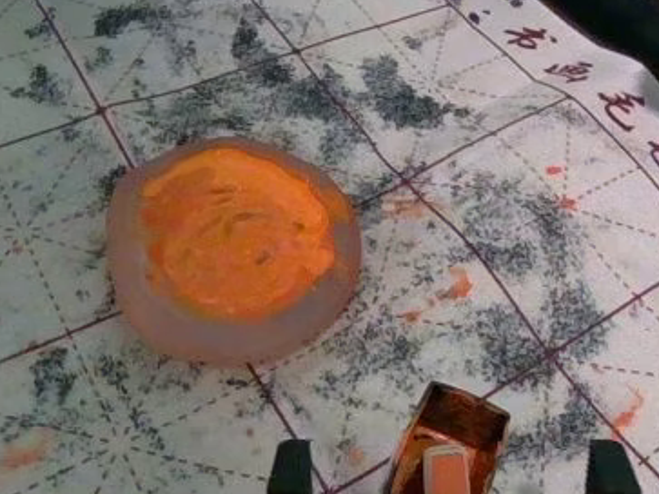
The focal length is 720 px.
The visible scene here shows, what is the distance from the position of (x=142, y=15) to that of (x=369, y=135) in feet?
0.45

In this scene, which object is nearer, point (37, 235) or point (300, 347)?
point (300, 347)

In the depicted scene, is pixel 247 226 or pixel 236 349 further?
pixel 247 226

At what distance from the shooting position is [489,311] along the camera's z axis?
274mm

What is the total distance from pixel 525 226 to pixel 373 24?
0.498ft

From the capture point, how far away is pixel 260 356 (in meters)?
0.26

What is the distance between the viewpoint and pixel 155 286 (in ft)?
0.86

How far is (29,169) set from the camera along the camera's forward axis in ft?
1.02

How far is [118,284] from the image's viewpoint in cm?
26.7

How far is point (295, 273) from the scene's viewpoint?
270 millimetres

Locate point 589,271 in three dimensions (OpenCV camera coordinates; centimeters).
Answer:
(10.8, 1.0, 28.6)

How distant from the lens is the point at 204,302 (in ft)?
0.86

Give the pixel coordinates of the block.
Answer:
(449,493)

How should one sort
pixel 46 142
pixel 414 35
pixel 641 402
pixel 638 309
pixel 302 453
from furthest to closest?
pixel 414 35, pixel 46 142, pixel 638 309, pixel 641 402, pixel 302 453

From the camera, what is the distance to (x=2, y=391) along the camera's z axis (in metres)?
0.26

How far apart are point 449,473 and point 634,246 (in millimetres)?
170

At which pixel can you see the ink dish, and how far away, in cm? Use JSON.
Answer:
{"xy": [187, 333], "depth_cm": 25.6}

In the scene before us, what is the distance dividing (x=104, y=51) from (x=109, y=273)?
0.13m

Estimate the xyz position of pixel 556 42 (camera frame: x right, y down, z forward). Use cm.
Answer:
(12.4, -11.2, 37.8)
